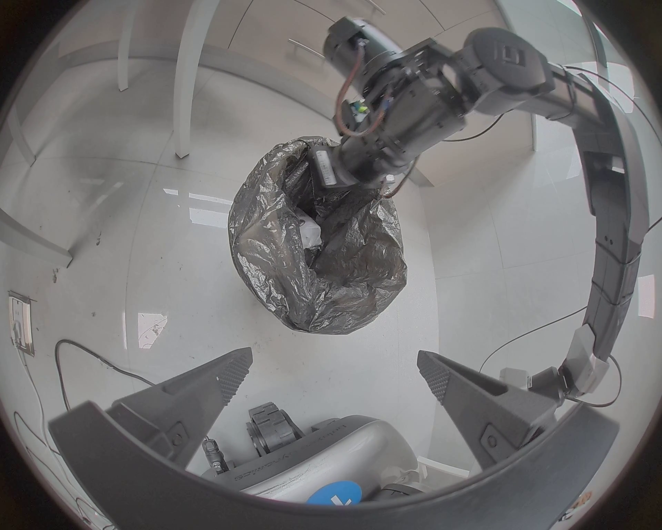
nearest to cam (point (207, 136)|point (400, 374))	point (207, 136)
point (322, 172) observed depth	204 mm
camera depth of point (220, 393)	62 mm
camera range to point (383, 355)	581 mm
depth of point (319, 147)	205 mm
